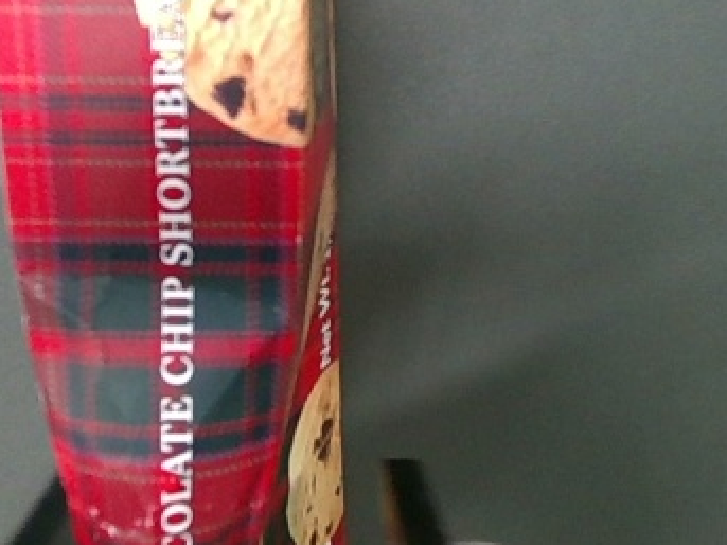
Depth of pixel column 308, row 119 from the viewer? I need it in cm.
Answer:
Its depth is about 9.8 cm.
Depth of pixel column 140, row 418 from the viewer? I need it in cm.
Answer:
Its depth is about 10.8 cm.
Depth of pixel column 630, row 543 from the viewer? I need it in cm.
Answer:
Its depth is about 22.8 cm.
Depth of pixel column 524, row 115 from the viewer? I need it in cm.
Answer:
Its depth is about 18.9 cm.
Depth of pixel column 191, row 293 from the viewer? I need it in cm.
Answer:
Its depth is about 10.3 cm.
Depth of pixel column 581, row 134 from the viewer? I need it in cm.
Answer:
Its depth is about 19.1 cm.
